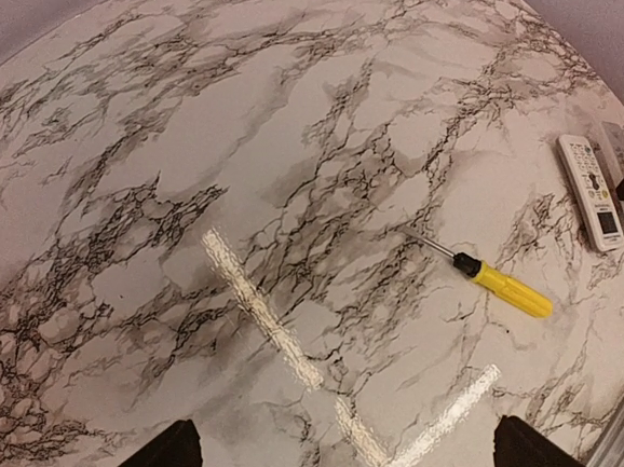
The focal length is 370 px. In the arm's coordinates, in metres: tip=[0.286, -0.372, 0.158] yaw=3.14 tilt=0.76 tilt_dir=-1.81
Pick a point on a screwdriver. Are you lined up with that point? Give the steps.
Screwdriver: pixel (505, 287)
Going straight down, the gripper lands at: (302, 401)
Error right in the picture: about 0.156 m
Error up in the picture: about 0.077 m
Picture right, in the arm's axes = (cos(yaw), sin(yaw)) = (cos(3.14), sin(3.14)) = (-1.000, 0.002)
Picture up, in the arm's axes = (-sin(yaw), cos(yaw)) = (-0.002, -1.000)
Move = error right * picture right + error up * picture up = 0.156 * (-1.000, 0.002) + 0.077 * (-0.002, -1.000) = (-0.156, -0.077) m
Target = tip + move = (0.286, -0.372) + (-0.156, -0.077) = (0.130, -0.449) m
Length of the move = sqrt((-0.156)^2 + (-0.077)^2) = 0.174 m
Lined up (within 0.02 m)? 0.174 >= 0.02, so no
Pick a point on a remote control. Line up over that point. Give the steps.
Remote control: pixel (597, 206)
Going straight down, the gripper lands at: (302, 401)
Error right in the picture: about 0.288 m
Error up in the picture: about 0.158 m
Picture right, in the arm's axes = (cos(yaw), sin(yaw)) = (cos(3.14), sin(3.14)) = (-1.000, 0.002)
Picture up, in the arm's axes = (-sin(yaw), cos(yaw)) = (-0.002, -1.000)
Move = error right * picture right + error up * picture up = 0.288 * (-1.000, 0.002) + 0.158 * (-0.002, -1.000) = (-0.288, -0.157) m
Target = tip + move = (0.286, -0.372) + (-0.288, -0.157) = (-0.002, -0.529) m
Length of the move = sqrt((-0.288)^2 + (-0.157)^2) = 0.328 m
Lined up already (within 0.02 m)? 0.328 >= 0.02, so no
